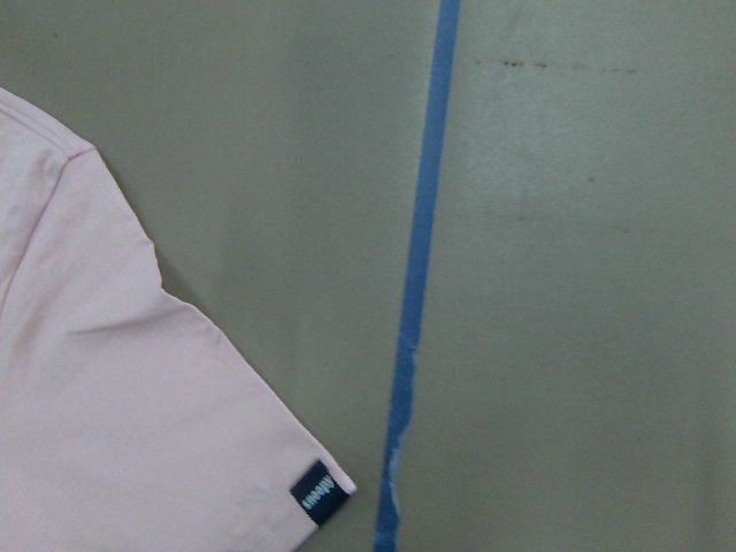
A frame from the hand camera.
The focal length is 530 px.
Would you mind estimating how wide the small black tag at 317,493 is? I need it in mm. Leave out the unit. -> 20
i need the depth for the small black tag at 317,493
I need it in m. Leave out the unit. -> 0.236
